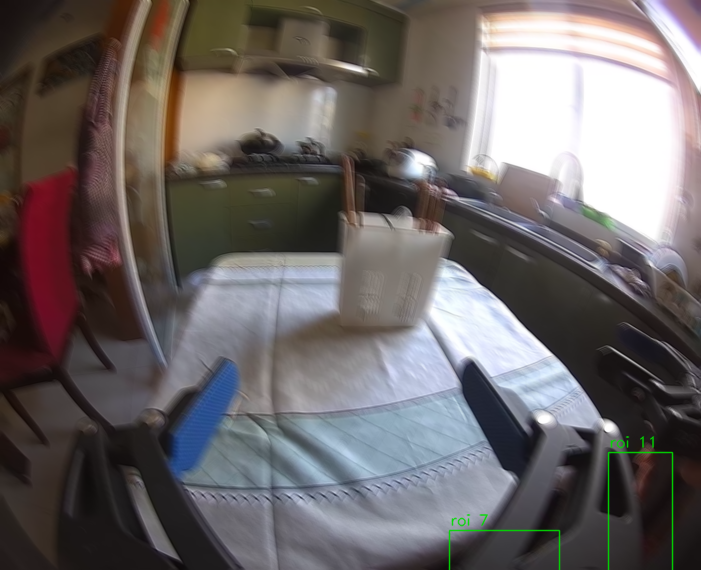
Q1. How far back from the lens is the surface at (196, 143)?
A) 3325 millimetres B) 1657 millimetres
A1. B) 1657 millimetres

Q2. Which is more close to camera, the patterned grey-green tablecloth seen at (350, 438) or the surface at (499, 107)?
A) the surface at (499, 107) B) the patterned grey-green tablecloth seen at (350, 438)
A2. B) the patterned grey-green tablecloth seen at (350, 438)

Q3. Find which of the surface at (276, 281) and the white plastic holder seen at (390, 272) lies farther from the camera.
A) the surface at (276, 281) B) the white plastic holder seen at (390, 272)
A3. A) the surface at (276, 281)

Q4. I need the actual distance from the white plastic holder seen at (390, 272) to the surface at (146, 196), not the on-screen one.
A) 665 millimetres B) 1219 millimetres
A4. B) 1219 millimetres

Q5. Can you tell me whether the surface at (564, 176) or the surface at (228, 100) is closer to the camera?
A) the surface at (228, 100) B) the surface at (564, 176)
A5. B) the surface at (564, 176)

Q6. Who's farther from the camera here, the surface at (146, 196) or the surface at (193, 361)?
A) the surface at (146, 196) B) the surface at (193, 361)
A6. A) the surface at (146, 196)

